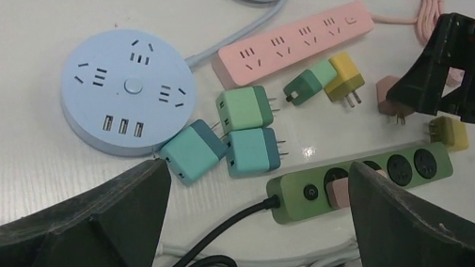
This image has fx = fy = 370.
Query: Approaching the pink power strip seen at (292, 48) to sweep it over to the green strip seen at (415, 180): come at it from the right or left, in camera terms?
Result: left
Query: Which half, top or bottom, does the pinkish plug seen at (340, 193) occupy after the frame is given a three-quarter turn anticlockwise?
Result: bottom
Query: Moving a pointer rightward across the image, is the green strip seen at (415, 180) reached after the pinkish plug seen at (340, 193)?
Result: yes
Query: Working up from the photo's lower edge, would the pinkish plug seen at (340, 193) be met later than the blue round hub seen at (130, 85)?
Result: no
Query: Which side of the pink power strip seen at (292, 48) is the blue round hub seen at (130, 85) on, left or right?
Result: left
